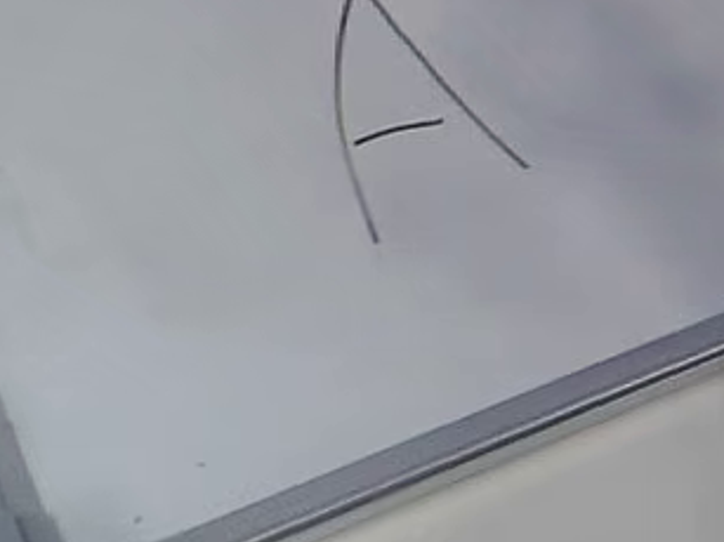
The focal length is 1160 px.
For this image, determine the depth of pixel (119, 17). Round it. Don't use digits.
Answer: forty-nine centimetres
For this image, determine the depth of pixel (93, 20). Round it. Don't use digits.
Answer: forty-nine centimetres
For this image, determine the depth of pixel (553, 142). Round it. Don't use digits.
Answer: forty-seven centimetres
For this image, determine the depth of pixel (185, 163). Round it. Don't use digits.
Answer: forty-five centimetres
